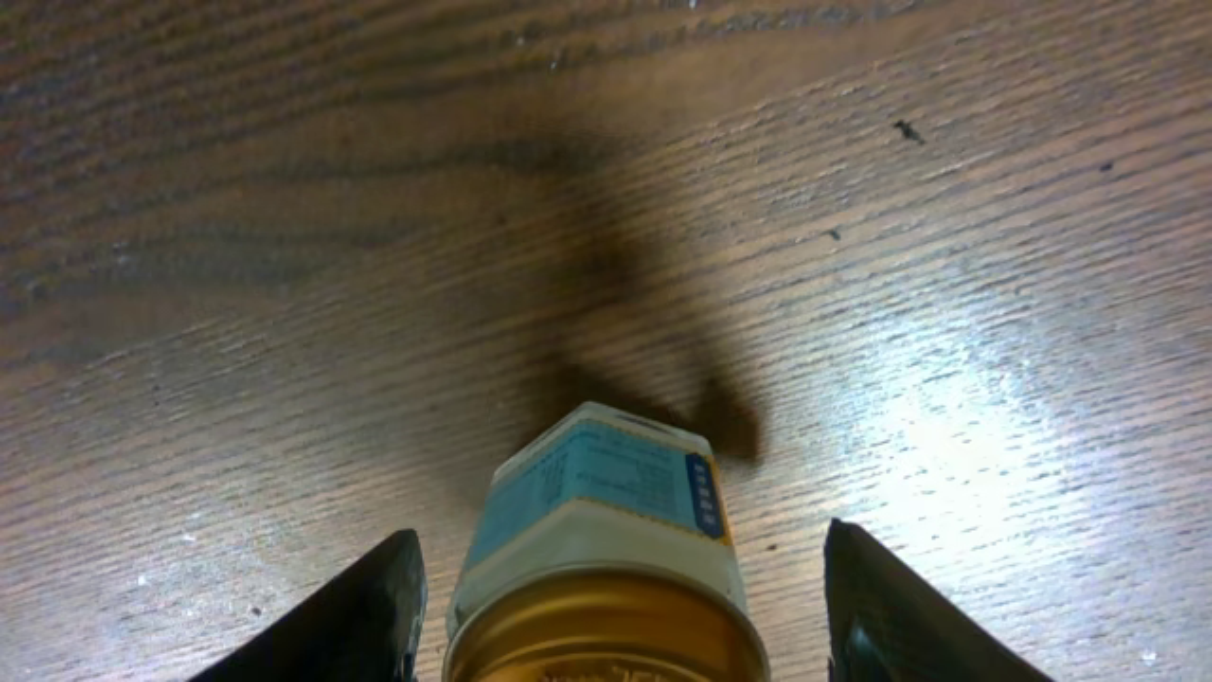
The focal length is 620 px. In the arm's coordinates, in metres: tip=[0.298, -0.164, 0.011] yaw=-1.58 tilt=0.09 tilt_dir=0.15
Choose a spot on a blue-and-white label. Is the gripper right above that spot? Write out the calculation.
Blue-and-white label: pixel (603, 465)
Spot straight below the gripper: (601, 487)
Error right in the picture ~ 0.001 m
Error up in the picture ~ 0.018 m
Picture right, in the arm's axes = (cos(yaw), sin(yaw)) = (cos(-1.58), sin(-1.58)) = (-0.009, -1.000)
Picture up, in the arm's axes = (-sin(yaw), cos(yaw)) = (1.000, -0.009)
Move = error right * picture right + error up * picture up = 0.001 * (-0.009, -1.000) + 0.018 * (1.000, -0.009) = (0.018, -0.001) m
Goal = tip + move = (0.298, -0.164) + (0.018, -0.001) = (0.316, -0.165) m
Length of the move = sqrt(0.018**2 + (-0.001)**2) = 0.018 m
Lined up (within 0.02 m)? 0.018 < 0.02, so yes
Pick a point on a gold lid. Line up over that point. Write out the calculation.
Gold lid: pixel (595, 624)
Spot straight below the gripper: (601, 487)
Error right in the picture ~ 0.001 m
Error up in the picture ~ 0.012 m (measured parallel to the ground, though from here the point appears below the landing spot)
Picture right, in the arm's axes = (cos(yaw), sin(yaw)) = (cos(-1.58), sin(-1.58)) = (-0.009, -1.000)
Picture up, in the arm's axes = (-sin(yaw), cos(yaw)) = (1.000, -0.009)
Move = error right * picture right + error up * picture up = 0.001 * (-0.009, -1.000) + 0.012 * (1.000, -0.009) = (0.012, -0.001) m
Goal = tip + move = (0.298, -0.164) + (0.012, -0.001) = (0.310, -0.165) m
Length of the move = sqrt(0.012**2 + (-0.001)**2) = 0.012 m
Lined up before moving (within 0.02 m)? 0.012 < 0.02, so yes
